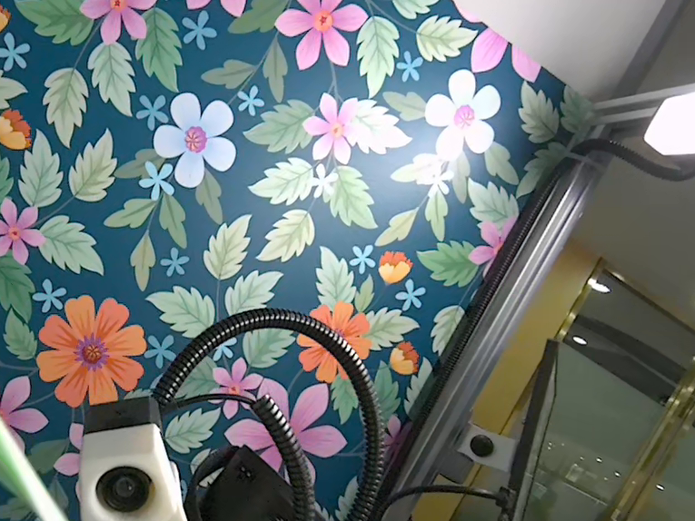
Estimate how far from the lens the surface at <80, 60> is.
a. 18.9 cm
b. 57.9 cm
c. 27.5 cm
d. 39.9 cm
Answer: b
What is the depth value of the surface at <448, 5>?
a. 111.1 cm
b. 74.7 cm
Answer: b
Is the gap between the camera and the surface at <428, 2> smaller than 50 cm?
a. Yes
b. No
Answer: b
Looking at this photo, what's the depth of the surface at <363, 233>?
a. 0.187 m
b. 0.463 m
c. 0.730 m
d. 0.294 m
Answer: c
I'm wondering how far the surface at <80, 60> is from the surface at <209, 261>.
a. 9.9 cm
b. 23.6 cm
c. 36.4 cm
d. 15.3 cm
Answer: b
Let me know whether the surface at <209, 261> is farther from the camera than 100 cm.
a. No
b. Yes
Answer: a
